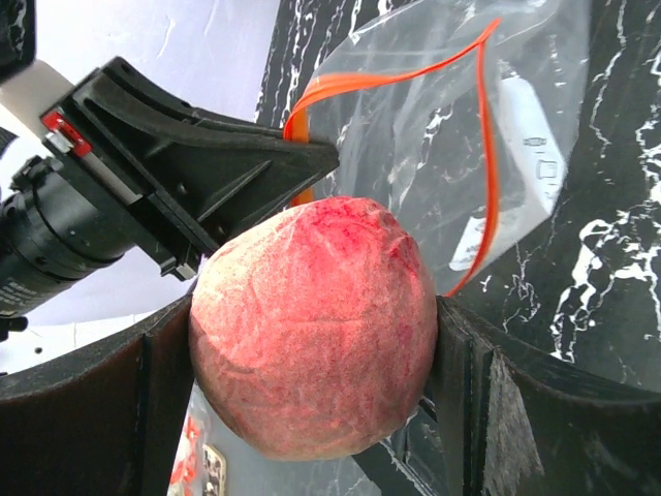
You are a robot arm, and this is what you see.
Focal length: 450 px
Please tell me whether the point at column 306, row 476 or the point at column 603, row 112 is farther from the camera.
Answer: The point at column 306, row 476 sits farther back.
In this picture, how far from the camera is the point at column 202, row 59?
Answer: 0.691 m from the camera.
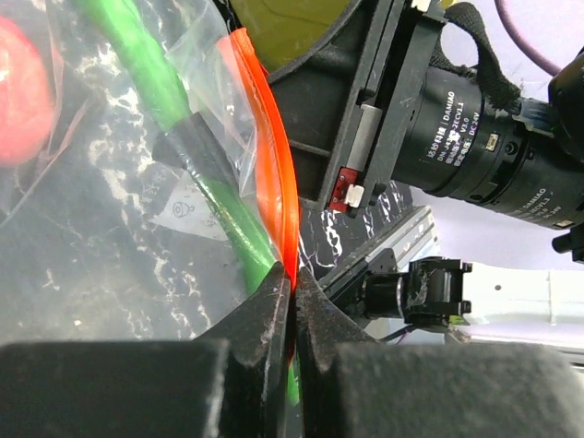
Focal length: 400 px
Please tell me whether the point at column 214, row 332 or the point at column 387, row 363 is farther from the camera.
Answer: The point at column 214, row 332 sits farther back.
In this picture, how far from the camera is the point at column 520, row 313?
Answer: 0.428 m from the camera.
